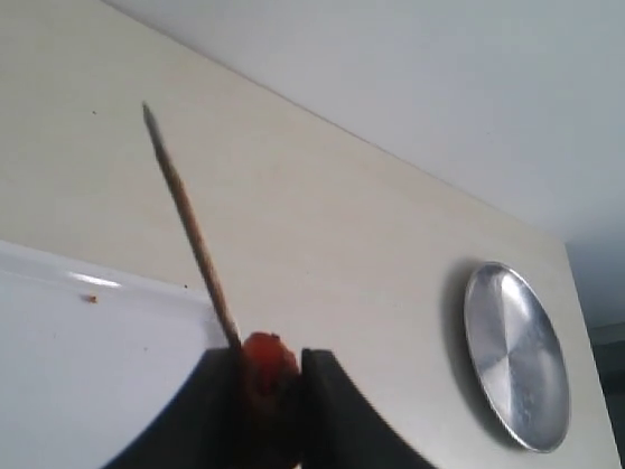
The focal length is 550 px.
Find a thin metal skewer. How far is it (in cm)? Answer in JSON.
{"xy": [162, 153], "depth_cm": 37.3}
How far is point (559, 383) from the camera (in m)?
0.638
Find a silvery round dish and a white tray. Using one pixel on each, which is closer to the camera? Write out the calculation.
Silvery round dish: at (513, 346), depth: about 61.7 cm
White tray: at (36, 381), depth: about 28.0 cm
Comparison: 28.0 < 61.7
Closer: white tray
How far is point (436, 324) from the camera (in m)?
0.538
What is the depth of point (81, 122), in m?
0.348
